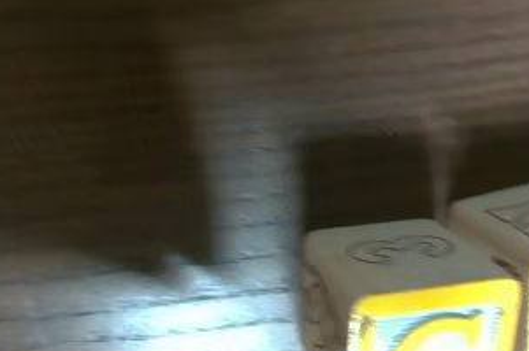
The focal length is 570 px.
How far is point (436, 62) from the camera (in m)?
0.111
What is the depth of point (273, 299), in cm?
12.4
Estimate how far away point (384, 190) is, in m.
0.119
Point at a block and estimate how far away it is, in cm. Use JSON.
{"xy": [408, 299], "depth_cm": 9.5}
